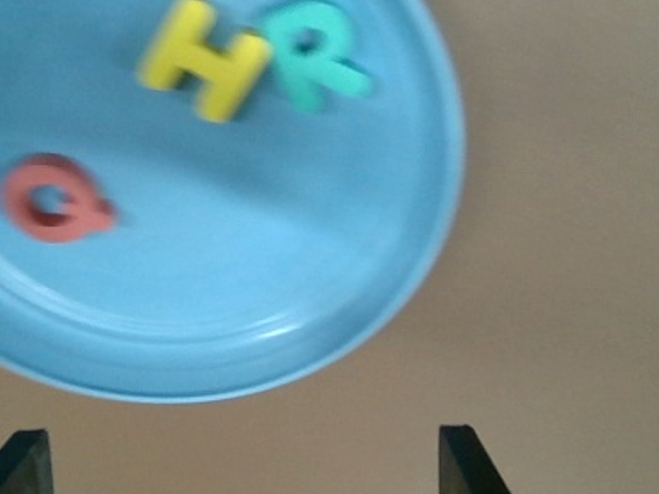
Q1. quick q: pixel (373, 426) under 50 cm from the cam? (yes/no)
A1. Yes

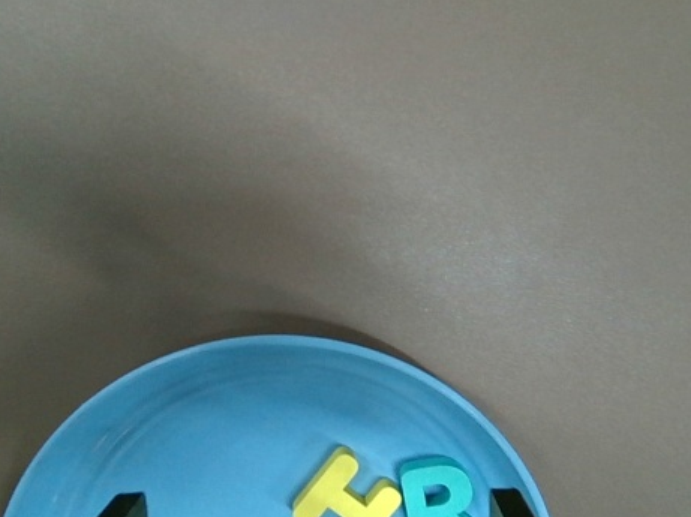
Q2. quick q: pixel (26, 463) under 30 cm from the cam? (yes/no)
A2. Yes

